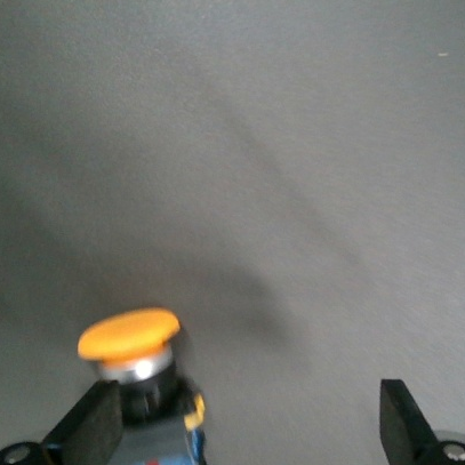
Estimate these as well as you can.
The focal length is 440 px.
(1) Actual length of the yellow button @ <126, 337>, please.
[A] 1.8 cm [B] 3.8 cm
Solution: [B] 3.8 cm
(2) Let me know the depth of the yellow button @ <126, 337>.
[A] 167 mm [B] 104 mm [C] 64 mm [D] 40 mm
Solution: [A] 167 mm
